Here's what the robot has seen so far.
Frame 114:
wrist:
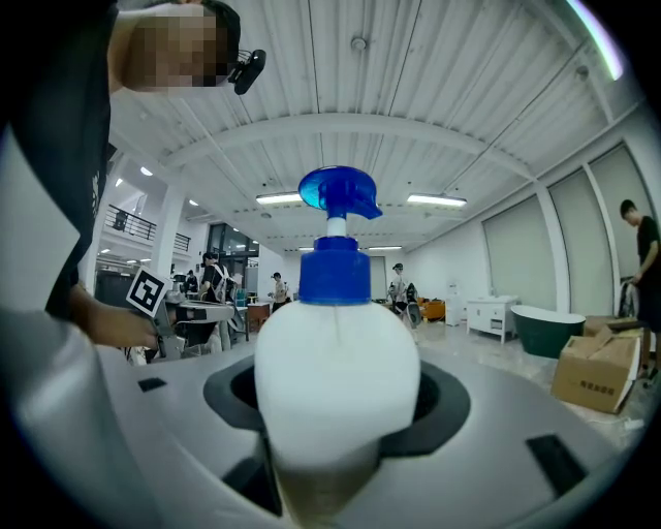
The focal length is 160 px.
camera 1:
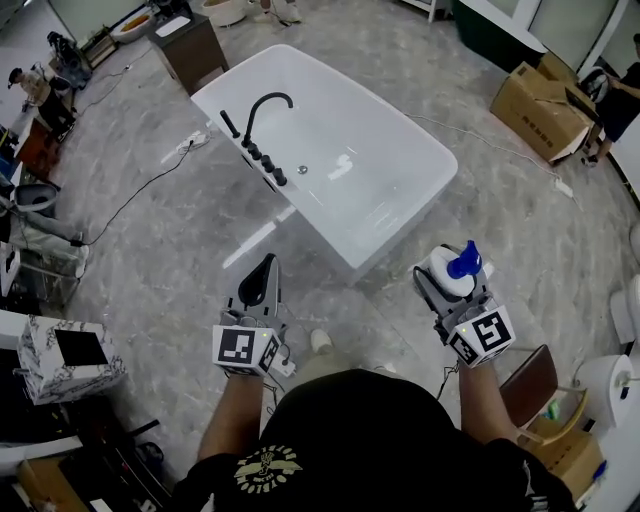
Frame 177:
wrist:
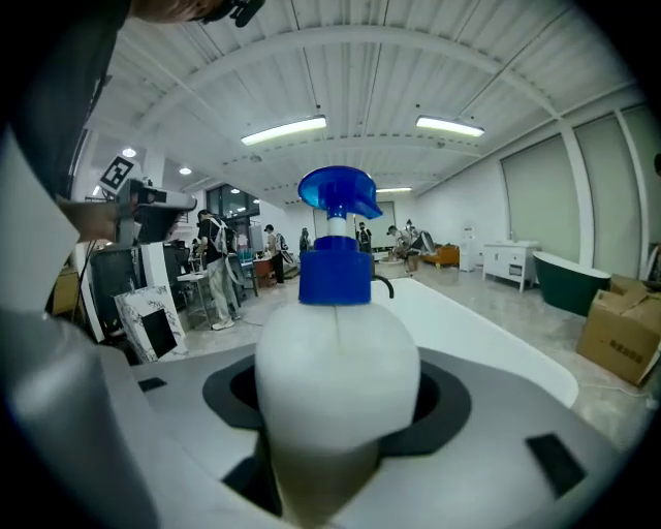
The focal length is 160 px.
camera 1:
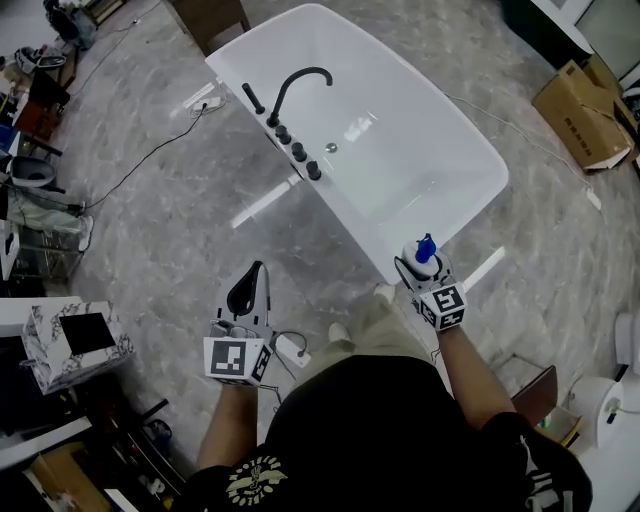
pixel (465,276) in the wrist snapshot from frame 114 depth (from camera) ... 3.30 meters
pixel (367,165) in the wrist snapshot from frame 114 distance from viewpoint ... 2.00 meters
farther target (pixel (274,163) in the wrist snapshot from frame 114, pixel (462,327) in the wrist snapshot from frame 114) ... pixel (462,327) in the wrist snapshot from frame 114
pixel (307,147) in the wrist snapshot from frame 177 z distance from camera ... 2.44 meters
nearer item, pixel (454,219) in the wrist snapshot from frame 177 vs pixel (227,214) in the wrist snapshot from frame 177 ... pixel (454,219) in the wrist snapshot from frame 177
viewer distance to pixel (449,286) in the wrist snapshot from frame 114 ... 3.64 meters
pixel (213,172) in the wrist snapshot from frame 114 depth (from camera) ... 1.79 meters
